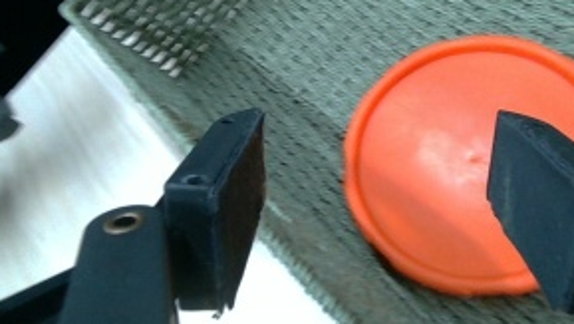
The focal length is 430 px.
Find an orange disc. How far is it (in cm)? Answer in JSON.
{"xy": [418, 142], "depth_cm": 25.8}
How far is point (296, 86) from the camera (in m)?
0.332
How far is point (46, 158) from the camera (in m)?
0.438
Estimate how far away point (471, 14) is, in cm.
29.6
